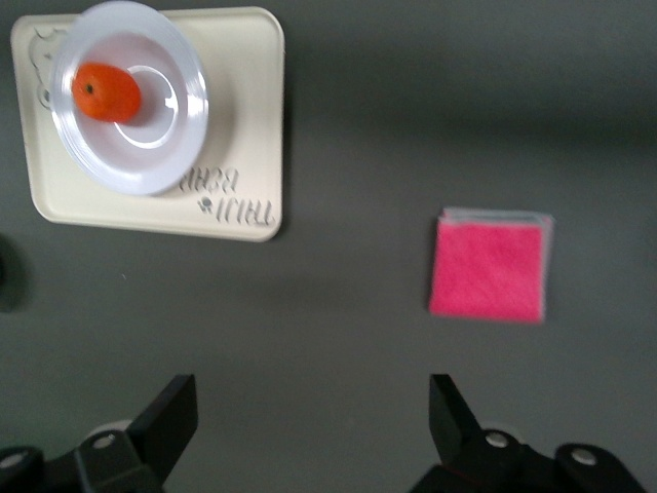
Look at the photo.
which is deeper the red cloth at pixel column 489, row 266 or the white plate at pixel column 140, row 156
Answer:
white plate
